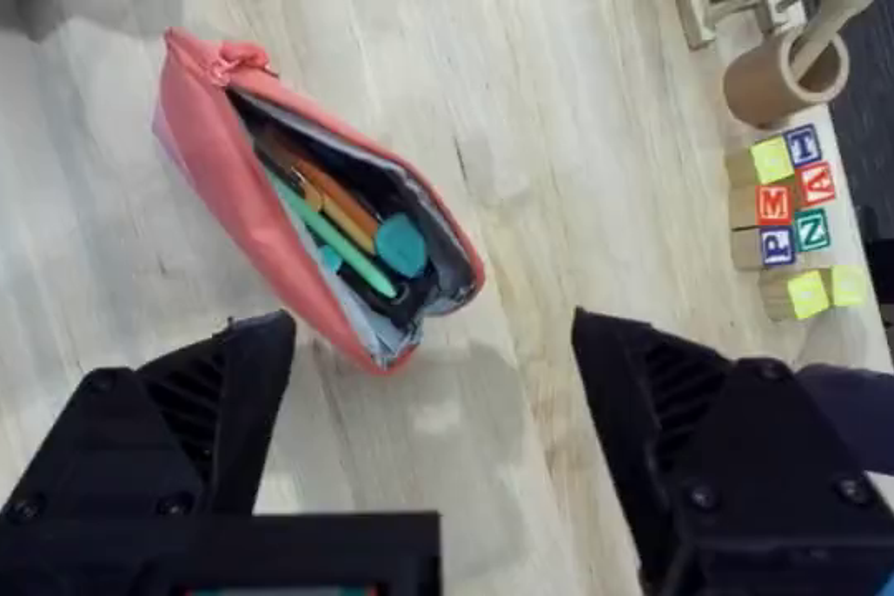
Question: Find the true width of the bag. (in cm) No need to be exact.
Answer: about 9 cm

